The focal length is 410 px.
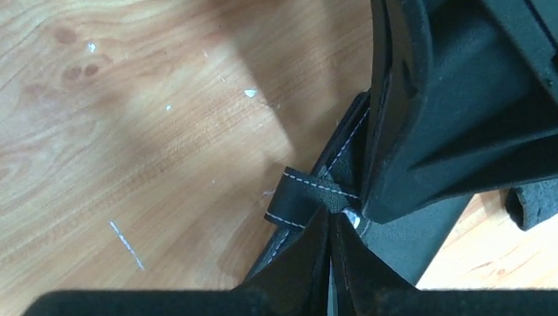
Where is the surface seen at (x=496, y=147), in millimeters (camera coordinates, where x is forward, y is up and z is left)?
(107, 3, -60)

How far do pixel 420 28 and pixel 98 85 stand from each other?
0.348 ft

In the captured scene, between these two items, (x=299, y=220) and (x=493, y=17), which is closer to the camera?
(x=493, y=17)

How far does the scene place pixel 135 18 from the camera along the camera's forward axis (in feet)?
0.45

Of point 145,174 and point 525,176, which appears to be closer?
point 525,176

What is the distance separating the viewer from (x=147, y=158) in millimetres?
150

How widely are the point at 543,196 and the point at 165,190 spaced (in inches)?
6.74

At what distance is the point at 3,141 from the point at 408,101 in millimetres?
121

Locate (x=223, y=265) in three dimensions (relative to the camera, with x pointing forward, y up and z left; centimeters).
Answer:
(17.0, -4.3, 2.2)

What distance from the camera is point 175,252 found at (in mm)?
163

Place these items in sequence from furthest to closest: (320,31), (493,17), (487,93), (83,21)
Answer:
(320,31) → (83,21) → (487,93) → (493,17)

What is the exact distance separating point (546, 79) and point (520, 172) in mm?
48

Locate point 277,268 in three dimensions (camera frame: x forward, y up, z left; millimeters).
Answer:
(93, -25, 0)

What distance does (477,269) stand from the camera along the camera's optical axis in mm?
216

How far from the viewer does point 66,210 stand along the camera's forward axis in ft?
0.48

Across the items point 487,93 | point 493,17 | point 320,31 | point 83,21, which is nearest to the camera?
point 493,17

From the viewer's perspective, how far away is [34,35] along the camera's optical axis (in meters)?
0.13

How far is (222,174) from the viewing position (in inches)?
6.26

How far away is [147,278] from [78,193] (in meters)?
0.04

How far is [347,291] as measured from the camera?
77 mm

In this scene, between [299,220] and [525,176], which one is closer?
[525,176]

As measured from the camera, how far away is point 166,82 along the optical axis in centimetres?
14.4
